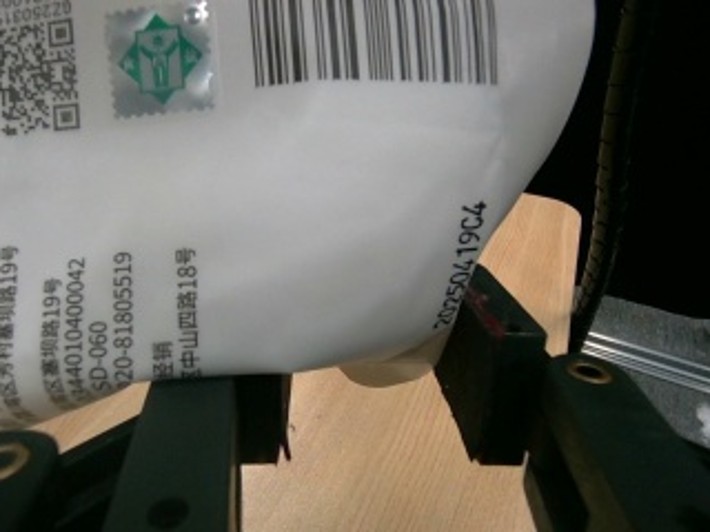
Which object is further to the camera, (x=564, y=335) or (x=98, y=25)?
(x=564, y=335)

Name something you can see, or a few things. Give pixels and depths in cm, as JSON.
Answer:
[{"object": "pouch", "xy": [231, 222], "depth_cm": 6.1}]

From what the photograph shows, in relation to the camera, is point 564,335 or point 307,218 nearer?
point 307,218

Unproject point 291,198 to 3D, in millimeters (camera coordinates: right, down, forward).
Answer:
(-8, -9, 62)

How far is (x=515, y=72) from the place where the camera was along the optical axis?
66mm

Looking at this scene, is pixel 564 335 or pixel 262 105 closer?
pixel 262 105

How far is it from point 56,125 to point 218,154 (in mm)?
23

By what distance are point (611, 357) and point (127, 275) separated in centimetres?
116.9

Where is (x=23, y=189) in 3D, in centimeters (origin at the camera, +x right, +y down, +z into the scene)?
(-4.5, -1.0, 6.1)

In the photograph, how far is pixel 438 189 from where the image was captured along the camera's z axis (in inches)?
2.58

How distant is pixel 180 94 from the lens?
63mm

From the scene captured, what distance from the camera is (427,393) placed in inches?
8.93

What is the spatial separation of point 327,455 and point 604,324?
1.112 m

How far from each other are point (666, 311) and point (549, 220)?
3.039 ft

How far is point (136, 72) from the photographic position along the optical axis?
62mm

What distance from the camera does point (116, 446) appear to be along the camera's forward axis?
6.2 centimetres

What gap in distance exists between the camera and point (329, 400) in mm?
220

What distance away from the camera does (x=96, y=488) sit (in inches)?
2.36
